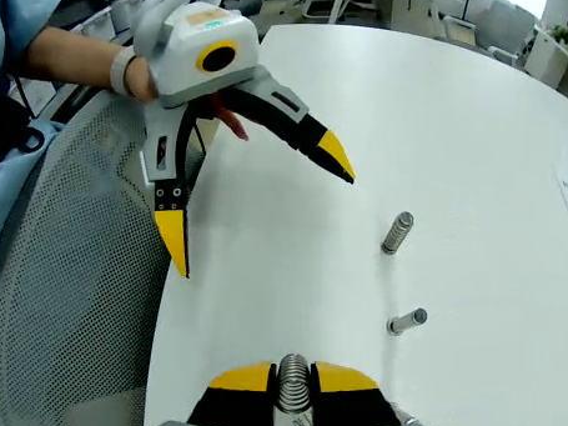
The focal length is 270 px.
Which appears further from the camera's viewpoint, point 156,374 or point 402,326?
point 156,374

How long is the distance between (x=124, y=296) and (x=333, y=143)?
27.3cm

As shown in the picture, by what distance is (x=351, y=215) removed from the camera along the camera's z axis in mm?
269

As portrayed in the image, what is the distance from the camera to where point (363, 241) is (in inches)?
9.93

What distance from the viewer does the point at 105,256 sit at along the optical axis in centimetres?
24.2

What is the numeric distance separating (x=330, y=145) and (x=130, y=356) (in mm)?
300

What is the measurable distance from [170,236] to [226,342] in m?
0.113

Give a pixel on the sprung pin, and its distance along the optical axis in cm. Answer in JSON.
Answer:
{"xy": [398, 232], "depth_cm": 20.6}

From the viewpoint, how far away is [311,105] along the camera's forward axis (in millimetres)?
370

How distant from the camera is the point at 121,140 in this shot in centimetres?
25.8

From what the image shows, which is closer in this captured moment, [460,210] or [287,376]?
[287,376]

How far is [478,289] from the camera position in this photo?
0.211 m

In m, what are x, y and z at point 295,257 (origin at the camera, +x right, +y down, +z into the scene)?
(0.011, 0.043, 0.251)

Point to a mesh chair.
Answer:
(79, 307)

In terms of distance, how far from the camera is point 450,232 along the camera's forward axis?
0.810ft

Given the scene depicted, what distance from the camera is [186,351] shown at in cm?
21.2

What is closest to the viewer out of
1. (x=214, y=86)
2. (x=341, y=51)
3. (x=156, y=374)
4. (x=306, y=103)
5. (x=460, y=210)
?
(x=214, y=86)

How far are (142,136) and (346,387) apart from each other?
1.057ft

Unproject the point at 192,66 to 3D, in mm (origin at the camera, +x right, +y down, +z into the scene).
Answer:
(-58, -94, 142)

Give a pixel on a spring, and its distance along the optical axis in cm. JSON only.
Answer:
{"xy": [292, 385], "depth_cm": 8.9}
